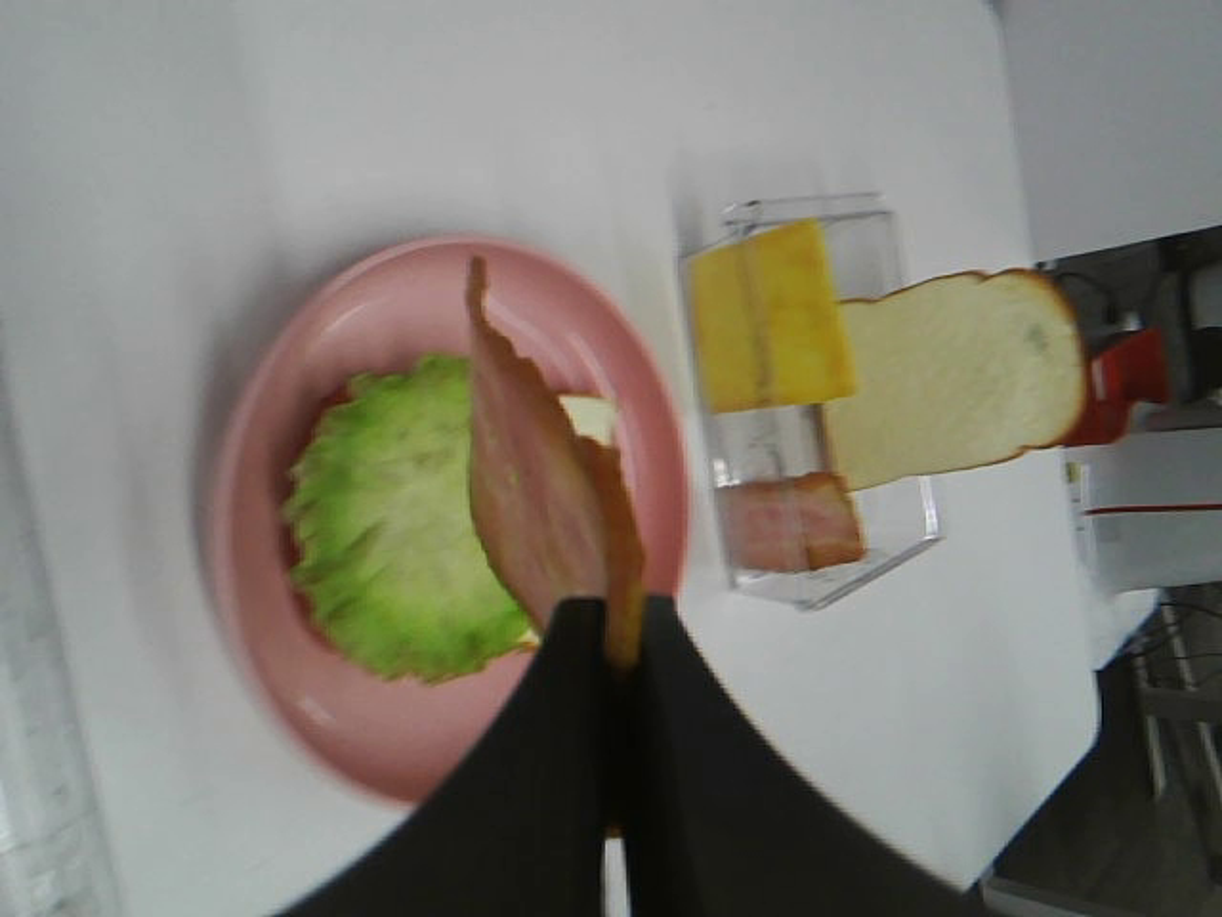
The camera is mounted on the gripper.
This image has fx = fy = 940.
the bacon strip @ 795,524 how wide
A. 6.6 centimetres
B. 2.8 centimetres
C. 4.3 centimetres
C
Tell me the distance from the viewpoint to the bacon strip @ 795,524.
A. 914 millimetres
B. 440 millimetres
B
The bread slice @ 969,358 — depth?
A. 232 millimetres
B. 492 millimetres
B
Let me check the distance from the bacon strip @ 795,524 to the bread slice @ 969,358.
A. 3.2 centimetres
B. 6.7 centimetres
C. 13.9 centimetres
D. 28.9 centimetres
C
